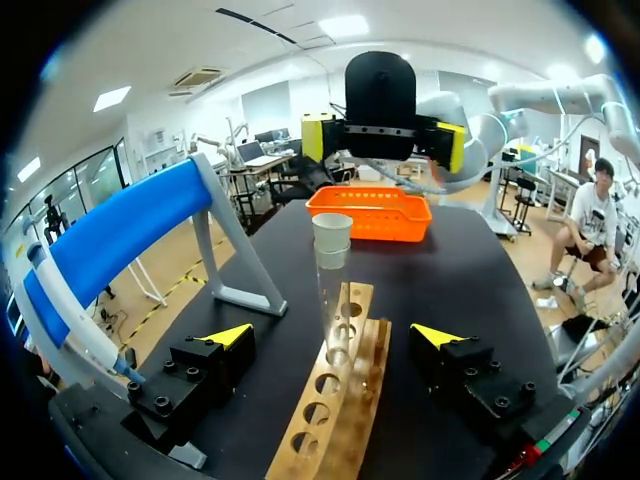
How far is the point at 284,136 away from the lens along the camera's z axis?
5.040m

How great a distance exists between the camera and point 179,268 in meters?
1.870

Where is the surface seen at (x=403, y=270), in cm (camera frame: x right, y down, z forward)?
(14.4, 4.0, 40.2)

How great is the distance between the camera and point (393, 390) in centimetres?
21.3

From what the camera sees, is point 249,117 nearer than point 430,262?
No

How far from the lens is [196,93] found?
3.069 metres

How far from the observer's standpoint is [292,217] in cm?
65.4

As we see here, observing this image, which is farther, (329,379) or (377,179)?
(377,179)

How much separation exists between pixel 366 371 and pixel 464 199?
322.5 cm

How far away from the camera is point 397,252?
1.488 feet

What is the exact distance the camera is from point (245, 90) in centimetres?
423.4

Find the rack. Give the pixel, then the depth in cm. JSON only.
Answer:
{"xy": [335, 410], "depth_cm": 13.7}

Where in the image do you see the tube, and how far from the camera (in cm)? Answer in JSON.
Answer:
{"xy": [330, 285], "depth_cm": 12.4}

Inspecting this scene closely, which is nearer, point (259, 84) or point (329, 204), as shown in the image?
point (329, 204)

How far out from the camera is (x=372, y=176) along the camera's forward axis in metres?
3.500

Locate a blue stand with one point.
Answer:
(125,225)

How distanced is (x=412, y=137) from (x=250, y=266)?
26.1 centimetres

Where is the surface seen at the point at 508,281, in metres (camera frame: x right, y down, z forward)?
(0.373, 0.065, 0.325)

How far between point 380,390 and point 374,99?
305 mm

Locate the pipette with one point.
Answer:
[80, 318]

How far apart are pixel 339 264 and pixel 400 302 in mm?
259
